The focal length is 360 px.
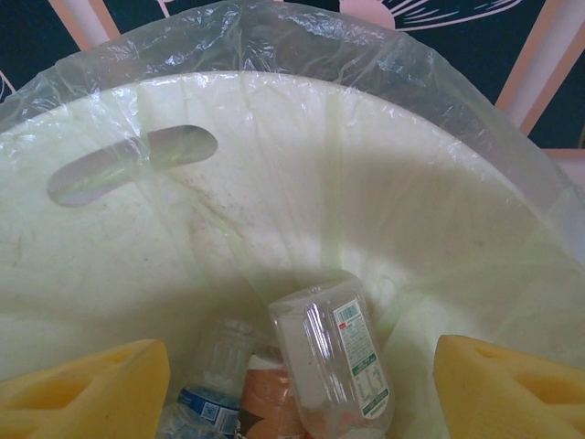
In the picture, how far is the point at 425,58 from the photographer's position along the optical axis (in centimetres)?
13.6

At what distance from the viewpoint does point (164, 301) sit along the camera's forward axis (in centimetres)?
28.0

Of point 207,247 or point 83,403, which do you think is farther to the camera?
point 207,247

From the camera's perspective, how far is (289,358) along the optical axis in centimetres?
24.6

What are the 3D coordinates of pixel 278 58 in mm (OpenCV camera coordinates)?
(-6, -70, 154)

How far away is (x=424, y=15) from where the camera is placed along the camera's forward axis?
0.249 meters

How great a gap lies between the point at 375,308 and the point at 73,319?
0.630 ft

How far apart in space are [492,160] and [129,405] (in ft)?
0.403

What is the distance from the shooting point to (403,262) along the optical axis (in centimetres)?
19.2

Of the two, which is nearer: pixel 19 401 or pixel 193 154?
pixel 19 401

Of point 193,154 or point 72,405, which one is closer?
point 72,405

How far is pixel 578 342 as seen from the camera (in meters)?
0.099

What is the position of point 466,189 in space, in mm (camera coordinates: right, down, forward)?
(62, -12, 129)

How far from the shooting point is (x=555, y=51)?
0.861ft

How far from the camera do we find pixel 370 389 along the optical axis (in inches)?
9.25

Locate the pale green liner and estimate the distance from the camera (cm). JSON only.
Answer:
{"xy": [384, 175], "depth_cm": 16.2}

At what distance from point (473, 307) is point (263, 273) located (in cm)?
17.2
